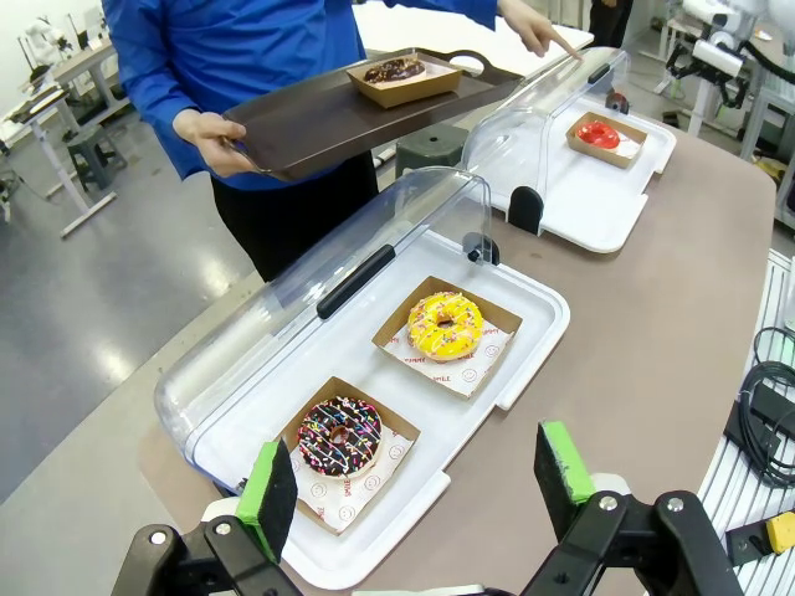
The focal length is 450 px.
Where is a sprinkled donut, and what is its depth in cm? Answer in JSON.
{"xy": [340, 428], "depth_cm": 46.7}
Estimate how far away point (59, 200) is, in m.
2.444
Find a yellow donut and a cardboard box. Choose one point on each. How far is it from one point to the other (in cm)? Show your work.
Yellow donut: at (445, 322), depth ≈ 55.7 cm
Cardboard box: at (609, 155), depth ≈ 75.1 cm
Gap across the image ≈ 45.4 cm
Depth gap = 75.1 − 55.7 = 19.4 cm
Distance = √(gap across the image² + depth gap²) = √(45.4² + 19.4²) = 49.4 cm
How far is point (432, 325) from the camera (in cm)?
54.6
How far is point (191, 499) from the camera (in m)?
0.475
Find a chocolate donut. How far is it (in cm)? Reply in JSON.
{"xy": [399, 68], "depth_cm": 60.5}
